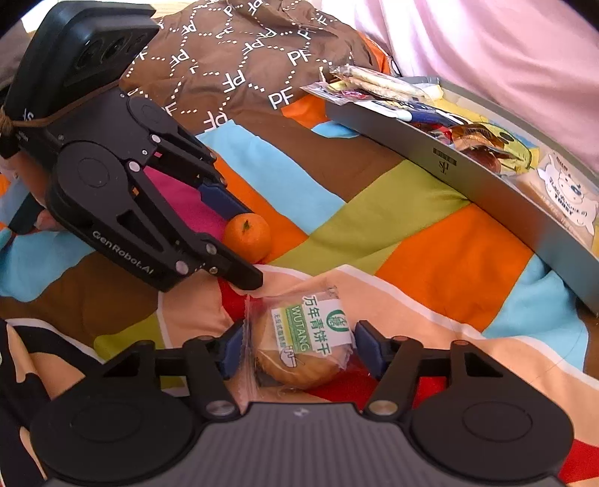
Measured from the camera, the closer of point (242,449) and point (82,227) is point (242,449).
Point (82,227) lies at a distance from point (313,142) of about 23 cm.
Subtracting the depth of point (345,374) from that of point (474,313) gives 3 cm.
From where the picture was taken, point (313,142) is about 27 cm away.
From where the picture was taken, point (426,64) is about 37 cm away.
The z-distance from the camera to point (470,303) is 16 cm.
